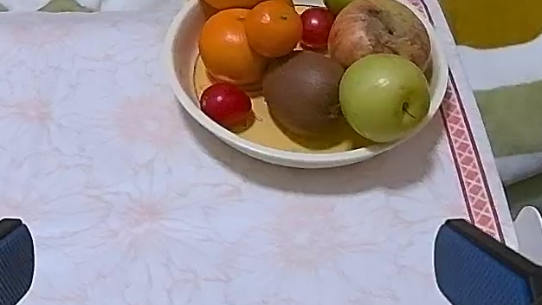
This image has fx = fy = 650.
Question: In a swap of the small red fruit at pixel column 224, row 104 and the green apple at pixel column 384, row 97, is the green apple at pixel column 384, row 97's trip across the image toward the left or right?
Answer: left

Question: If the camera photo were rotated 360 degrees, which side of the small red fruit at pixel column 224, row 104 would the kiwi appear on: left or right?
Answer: right

